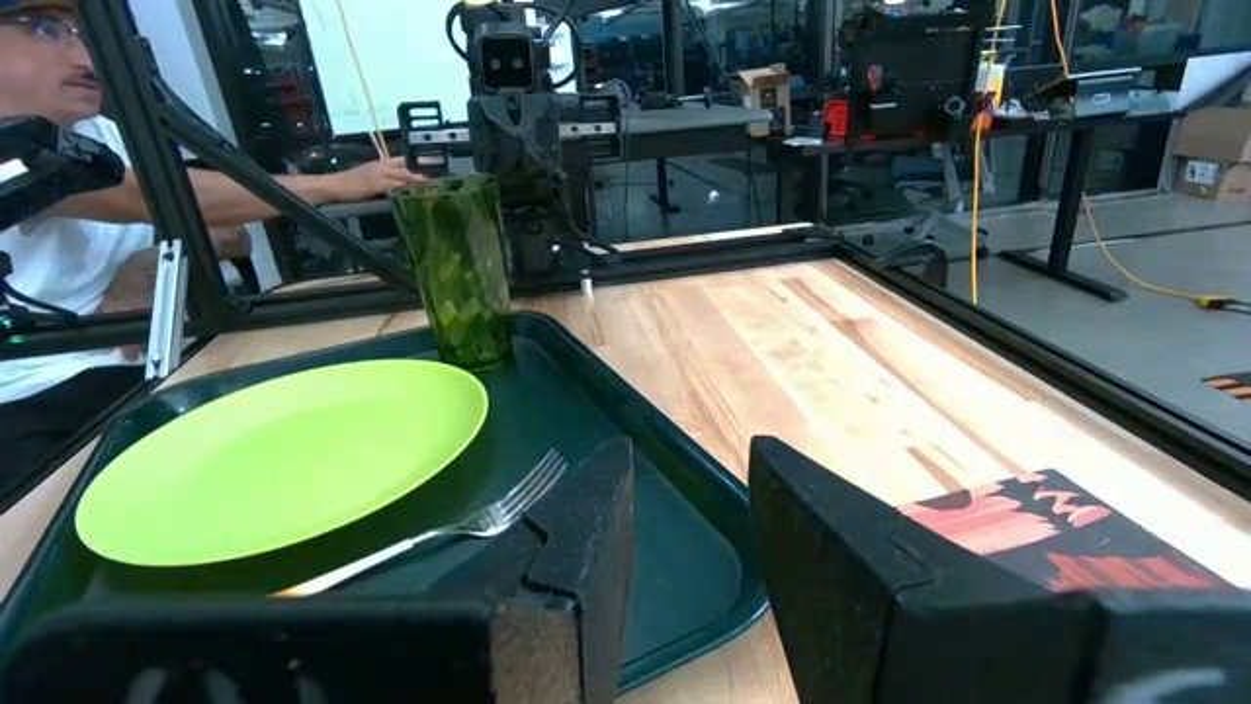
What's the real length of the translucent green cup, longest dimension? around 161 millimeters
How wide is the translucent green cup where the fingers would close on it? around 69 millimeters
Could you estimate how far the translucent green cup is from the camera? around 484 millimeters
